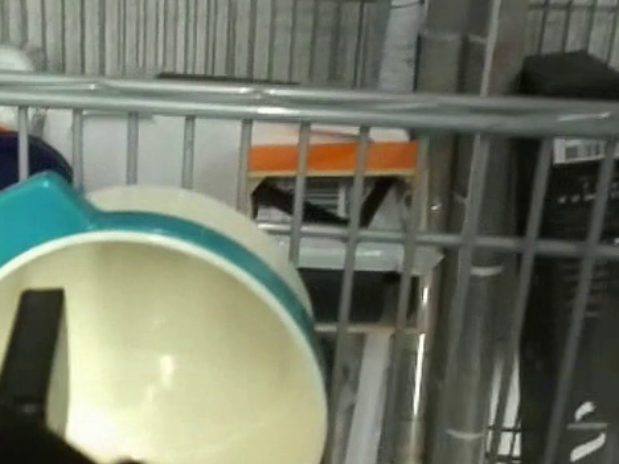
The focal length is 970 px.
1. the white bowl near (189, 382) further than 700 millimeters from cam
No
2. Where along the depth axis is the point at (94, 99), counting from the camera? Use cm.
Around 33.3 centimeters
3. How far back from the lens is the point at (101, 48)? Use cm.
Around 97.3 centimeters
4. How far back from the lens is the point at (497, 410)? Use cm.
Around 94.9 centimeters
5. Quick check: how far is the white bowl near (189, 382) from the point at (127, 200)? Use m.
Around 0.065 meters
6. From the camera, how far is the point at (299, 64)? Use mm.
Around 980 millimeters
